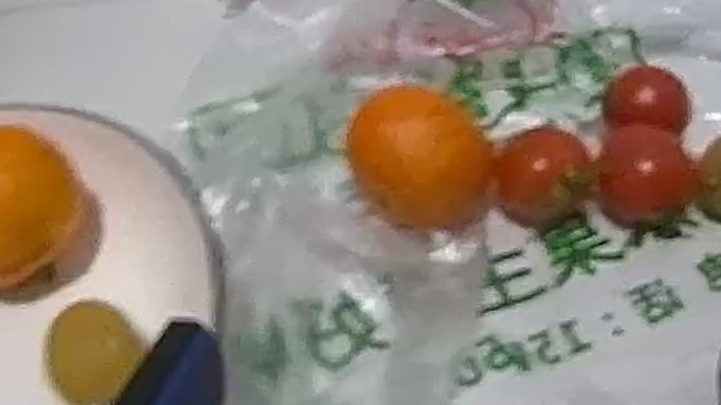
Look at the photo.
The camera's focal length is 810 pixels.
Query: Told to pick the object farther left in the photo, which should the robot choose: the tangerine at (414, 150) or the orange at (7, 202)?
1: the orange
2: the tangerine
Result: 1
Query: Working rightmost-first in the camera view, which should be grasped before the other, the tangerine at (414, 150) or the orange at (7, 202)?
1: the orange
2: the tangerine
Result: 2
